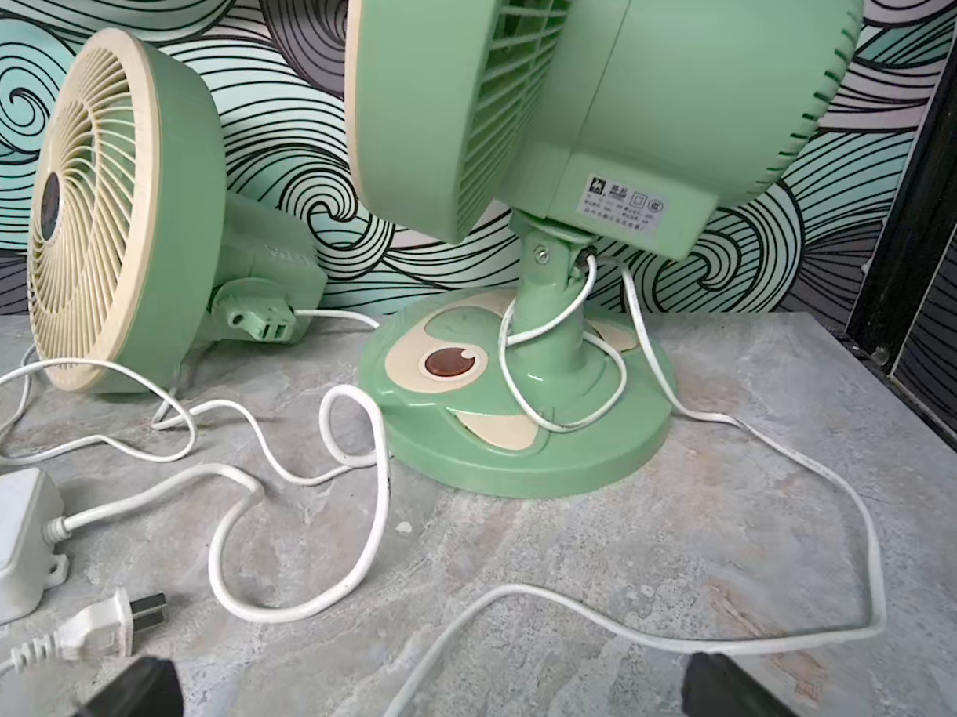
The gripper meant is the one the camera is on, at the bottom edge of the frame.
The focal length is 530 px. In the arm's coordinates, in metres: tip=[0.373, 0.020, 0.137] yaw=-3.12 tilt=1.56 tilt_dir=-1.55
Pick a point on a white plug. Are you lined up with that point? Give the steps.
White plug: pixel (110, 620)
Where the gripper would land if lowered vertically: below the image
Offset right in the image ≈ -0.153 m
Offset up in the image ≈ 0.107 m
Image right, in the arm's axes = (cos(yaw), sin(yaw)) = (cos(-3.12), sin(-3.12)) = (-1.000, -0.022)
Image up, in the arm's axes = (-sin(yaw), cos(yaw)) = (0.022, -1.000)
Move = offset right × image right + offset up × image up = -0.153 × (-1.000, -0.022) + 0.107 × (0.022, -1.000) = (0.155, -0.104) m
Target = tip + move = (0.373, 0.020) + (0.155, -0.104) = (0.528, -0.084) m
Length of the move = √(0.155² + (-0.104)²) = 0.187 m
Lined up (within 0.02 m)? 0.187 ≥ 0.02, so no
